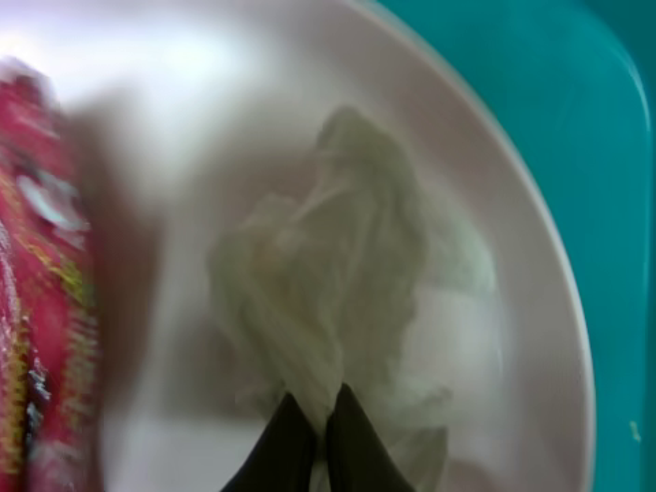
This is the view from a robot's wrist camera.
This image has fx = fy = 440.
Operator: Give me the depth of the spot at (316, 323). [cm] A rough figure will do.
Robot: 9 centimetres or so.
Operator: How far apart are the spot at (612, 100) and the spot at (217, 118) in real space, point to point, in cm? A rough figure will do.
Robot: Best guess: 9 centimetres.
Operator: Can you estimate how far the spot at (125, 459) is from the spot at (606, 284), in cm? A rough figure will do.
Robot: Around 11 centimetres, point to point.
